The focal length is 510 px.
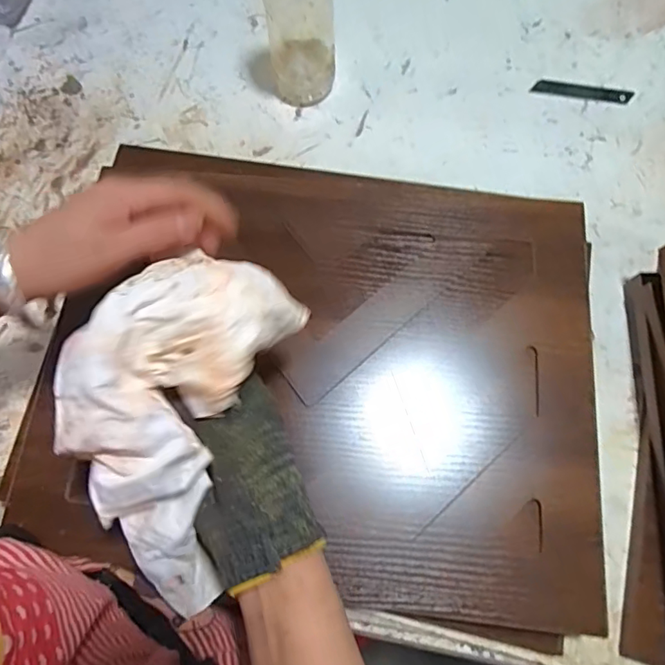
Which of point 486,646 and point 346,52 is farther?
point 346,52

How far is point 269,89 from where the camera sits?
21.03 inches

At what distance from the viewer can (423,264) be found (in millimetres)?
430

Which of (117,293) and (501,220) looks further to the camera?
(501,220)

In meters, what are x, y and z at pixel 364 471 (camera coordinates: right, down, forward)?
(0.023, 0.103, 0.384)

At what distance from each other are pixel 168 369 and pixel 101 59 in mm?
455

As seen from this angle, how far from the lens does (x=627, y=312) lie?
0.461 m

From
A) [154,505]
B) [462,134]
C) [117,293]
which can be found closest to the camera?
[117,293]

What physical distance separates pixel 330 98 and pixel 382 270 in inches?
8.72

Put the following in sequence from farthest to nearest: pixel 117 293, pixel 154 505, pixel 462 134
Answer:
pixel 462 134, pixel 154 505, pixel 117 293

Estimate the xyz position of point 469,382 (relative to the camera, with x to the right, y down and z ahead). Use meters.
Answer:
(0.106, 0.038, 0.403)

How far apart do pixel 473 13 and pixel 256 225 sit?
1.169 ft

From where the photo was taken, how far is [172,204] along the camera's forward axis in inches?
11.90

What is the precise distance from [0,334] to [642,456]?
0.559 meters

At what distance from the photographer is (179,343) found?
267 millimetres

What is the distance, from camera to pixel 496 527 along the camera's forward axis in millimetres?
370

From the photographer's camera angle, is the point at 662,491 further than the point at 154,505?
Yes

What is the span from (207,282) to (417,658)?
4.070 ft

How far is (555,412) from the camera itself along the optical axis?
1.284 feet

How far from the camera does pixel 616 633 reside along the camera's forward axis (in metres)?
0.387

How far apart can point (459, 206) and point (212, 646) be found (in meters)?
0.381

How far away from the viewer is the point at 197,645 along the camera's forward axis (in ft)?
1.070

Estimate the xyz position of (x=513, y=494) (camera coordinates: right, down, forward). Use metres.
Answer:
(0.130, 0.116, 0.376)
